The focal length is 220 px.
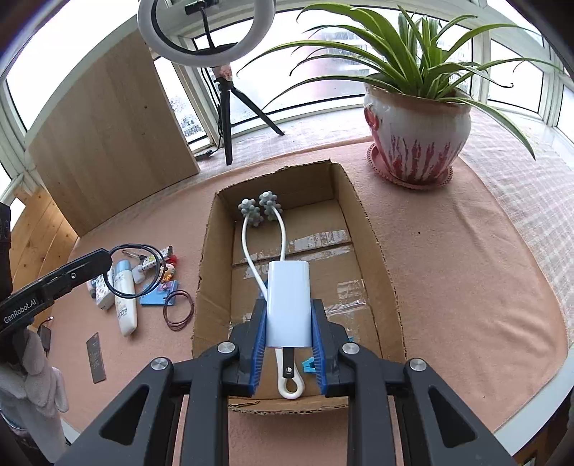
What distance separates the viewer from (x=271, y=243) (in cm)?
28.3

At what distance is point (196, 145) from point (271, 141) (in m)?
0.236

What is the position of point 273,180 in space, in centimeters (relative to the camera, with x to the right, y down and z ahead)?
(-1.8, -8.8, 27.8)

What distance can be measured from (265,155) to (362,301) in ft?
1.151

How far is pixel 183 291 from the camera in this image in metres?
0.274

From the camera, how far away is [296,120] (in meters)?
0.501

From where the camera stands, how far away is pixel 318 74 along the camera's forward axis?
43.6 cm

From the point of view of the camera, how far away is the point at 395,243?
0.806 ft

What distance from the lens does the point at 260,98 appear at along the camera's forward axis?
0.475 metres

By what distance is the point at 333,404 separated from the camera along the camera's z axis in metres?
0.120

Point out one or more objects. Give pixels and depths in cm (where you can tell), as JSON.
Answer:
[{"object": "potted plant", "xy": [416, 140], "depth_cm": 20.6}, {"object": "dark card", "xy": [96, 356]}, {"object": "box", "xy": [380, 272], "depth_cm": 17.6}, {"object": "white rectangular power bank", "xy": [288, 302], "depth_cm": 10.6}, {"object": "ties", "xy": [135, 271]}]

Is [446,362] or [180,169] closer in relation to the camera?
[446,362]

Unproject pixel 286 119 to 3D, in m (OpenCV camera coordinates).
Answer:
(-0.003, -0.335, 0.505)

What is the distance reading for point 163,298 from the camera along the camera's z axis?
27.8 cm

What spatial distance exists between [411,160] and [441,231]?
0.100m

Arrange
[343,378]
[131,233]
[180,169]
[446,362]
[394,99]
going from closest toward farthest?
[343,378] → [446,362] → [394,99] → [131,233] → [180,169]

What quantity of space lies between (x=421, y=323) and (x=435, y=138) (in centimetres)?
20.8

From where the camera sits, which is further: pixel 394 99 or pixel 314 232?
pixel 314 232
